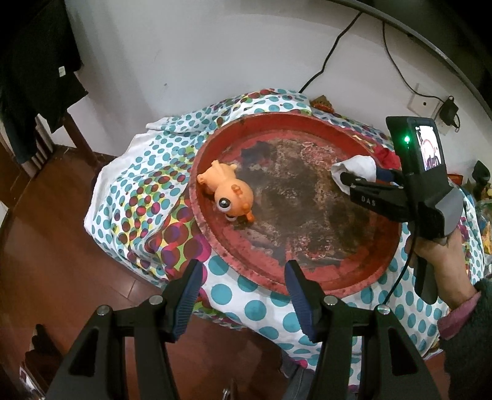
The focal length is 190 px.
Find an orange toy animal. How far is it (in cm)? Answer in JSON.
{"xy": [233, 195], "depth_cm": 20.3}
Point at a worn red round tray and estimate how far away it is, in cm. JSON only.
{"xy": [344, 246], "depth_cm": 22.7}
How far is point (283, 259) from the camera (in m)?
0.218
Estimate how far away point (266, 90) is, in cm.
38.9
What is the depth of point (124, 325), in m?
0.060
